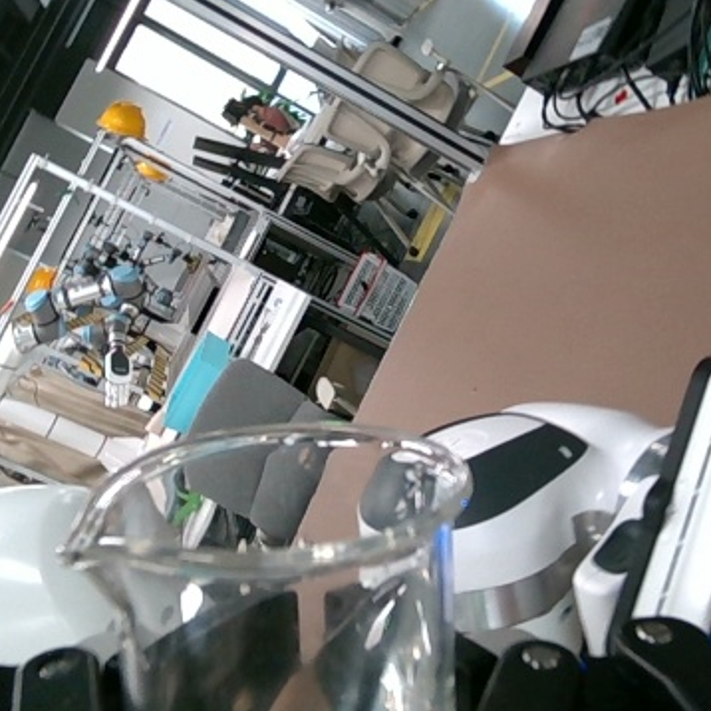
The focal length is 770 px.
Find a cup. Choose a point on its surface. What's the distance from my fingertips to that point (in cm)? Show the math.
Where the fingertips would meet: pixel (319, 580), depth ≈ 16.4 cm
Cup: pixel (300, 656), depth ≈ 10.2 cm
Forward = object depth - fingertip depth = 10.2 - 16.4 = -6.2 cm
Right of the fingertips ≈ 0.2 cm
Down from the fingertips ≈ -1.2 cm
Total distance = √(forward² + right² + down²) = √((-6.2)² + 0.2² + (-1.2)²) = 6.3 cm
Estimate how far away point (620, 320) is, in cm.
74.9
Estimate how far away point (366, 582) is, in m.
0.105
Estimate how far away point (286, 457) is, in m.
0.153
